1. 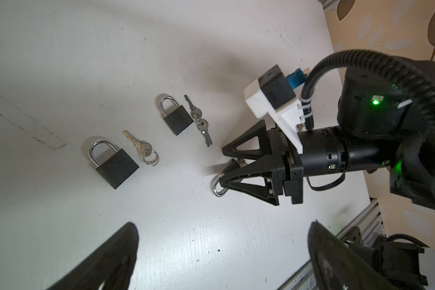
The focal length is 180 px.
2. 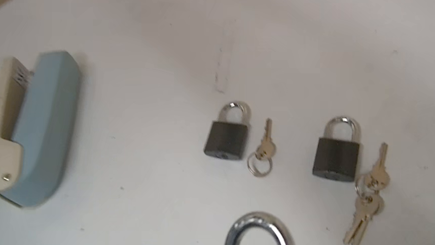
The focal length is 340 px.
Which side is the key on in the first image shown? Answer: Left
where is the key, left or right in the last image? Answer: Right
